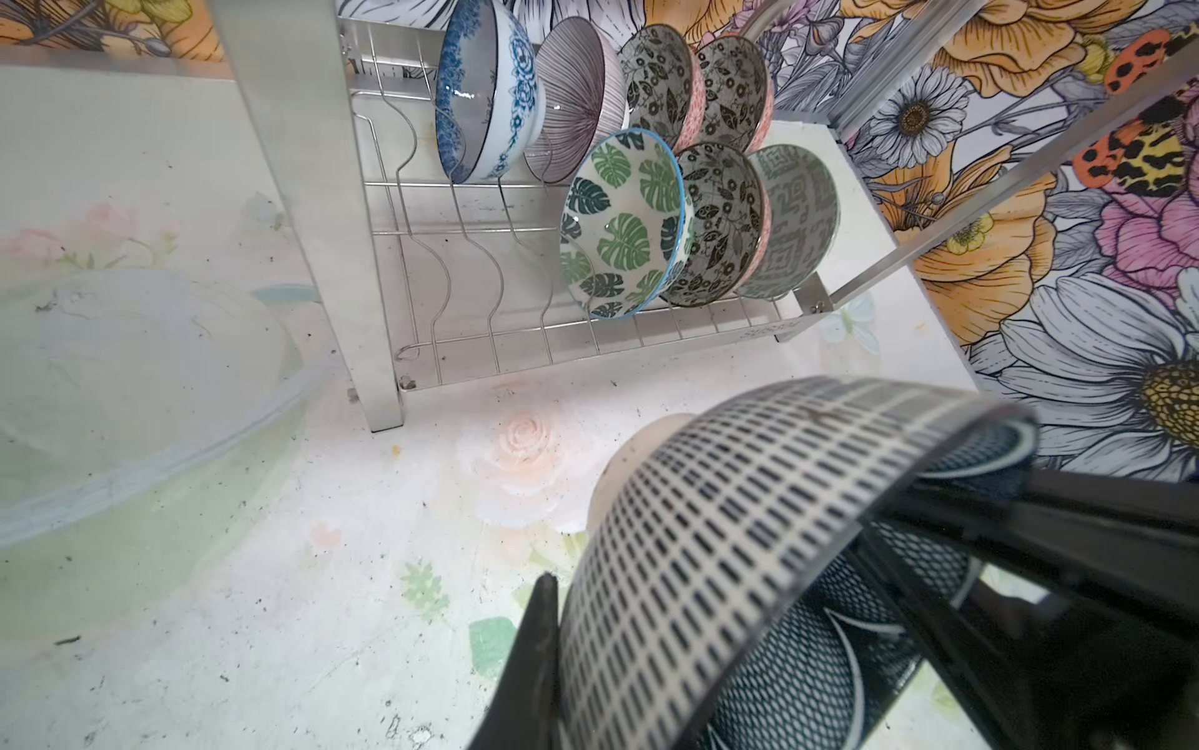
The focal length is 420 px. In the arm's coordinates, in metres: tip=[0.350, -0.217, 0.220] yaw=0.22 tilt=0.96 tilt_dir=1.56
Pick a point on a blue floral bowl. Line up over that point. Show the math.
Blue floral bowl: at (497, 95)
Spot straight below the gripper: (478, 592)
Error right in the image ≈ -0.029 m (as if seen from straight overhead; perspective puts the point's pixel right of the landing spot)
Error up in the image ≈ 0.261 m
Image right, in the arm's axes = (cos(yaw), sin(yaw)) = (cos(0.22), sin(0.22)) = (0.976, 0.218)
Image up, in the arm's axes = (-sin(yaw), cos(yaw)) = (-0.218, 0.976)
Move = error right × image right + error up × image up = -0.029 × (0.976, 0.218) + 0.261 × (-0.218, 0.976) = (-0.085, 0.248) m
New position = tip + move = (0.350, -0.217) + (-0.085, 0.248) = (0.265, 0.031) m
Length of the move = √((-0.085)² + 0.248²) = 0.262 m
Already lined up (within 0.02 m)? 0.262 ≥ 0.02, so no
